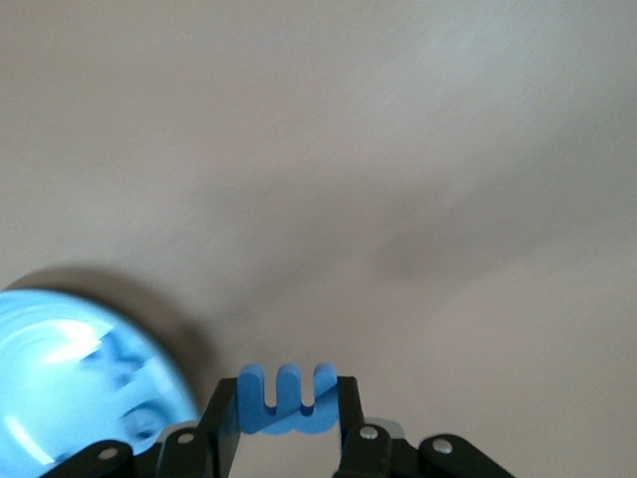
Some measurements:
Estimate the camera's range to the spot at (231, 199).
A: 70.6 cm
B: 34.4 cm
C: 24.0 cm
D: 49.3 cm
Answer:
C
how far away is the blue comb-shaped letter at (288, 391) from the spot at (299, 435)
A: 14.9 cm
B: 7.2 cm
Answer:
A
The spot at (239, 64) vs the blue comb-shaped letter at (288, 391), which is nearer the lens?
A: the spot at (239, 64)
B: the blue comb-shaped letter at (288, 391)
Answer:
B
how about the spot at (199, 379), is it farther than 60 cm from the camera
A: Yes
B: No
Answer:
B
